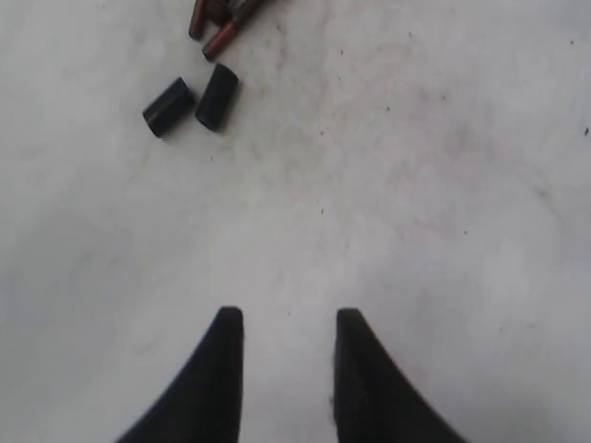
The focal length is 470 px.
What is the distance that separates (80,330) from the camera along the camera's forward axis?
0.984ft

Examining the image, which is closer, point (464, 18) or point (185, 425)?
point (185, 425)

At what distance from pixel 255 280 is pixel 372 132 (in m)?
0.113

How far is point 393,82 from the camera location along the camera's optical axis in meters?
0.281

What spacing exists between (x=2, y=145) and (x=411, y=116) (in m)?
0.262

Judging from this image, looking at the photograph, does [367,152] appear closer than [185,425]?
No

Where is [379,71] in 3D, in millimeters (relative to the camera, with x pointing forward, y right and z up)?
(282, 50, 89)

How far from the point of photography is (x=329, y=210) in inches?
11.26

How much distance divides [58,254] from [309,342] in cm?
16.6

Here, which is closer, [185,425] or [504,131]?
[185,425]

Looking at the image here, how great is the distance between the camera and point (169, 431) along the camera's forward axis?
0.254 ft

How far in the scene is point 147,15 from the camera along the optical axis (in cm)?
30.8

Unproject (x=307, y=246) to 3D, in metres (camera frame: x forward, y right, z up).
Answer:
(0.287, 0.007, -0.015)

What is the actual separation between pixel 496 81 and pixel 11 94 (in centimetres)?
30.6

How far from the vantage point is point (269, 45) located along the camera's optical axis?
291 mm

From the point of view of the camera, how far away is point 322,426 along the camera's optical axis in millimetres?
281

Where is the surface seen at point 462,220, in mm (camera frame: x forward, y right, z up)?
(274, 95, 1)

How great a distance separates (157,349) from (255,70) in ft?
0.588

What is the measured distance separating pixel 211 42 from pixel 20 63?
132 millimetres

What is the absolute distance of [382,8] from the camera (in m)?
0.283

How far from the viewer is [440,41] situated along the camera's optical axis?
10.93 inches
